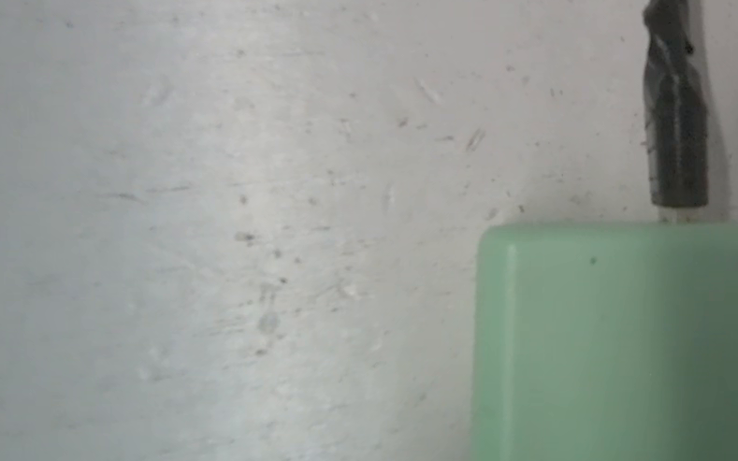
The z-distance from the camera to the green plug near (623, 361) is 8 cm.
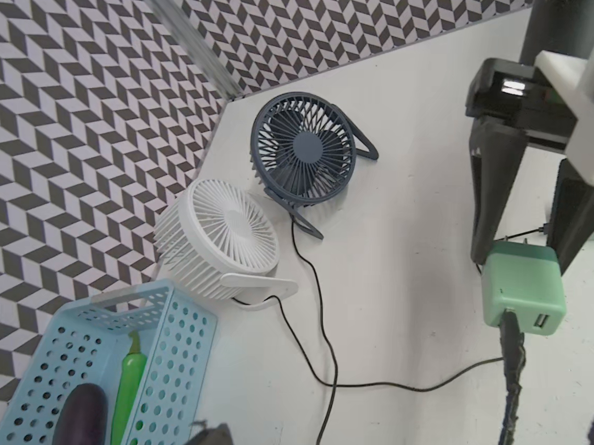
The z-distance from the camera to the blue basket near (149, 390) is 39 cm.
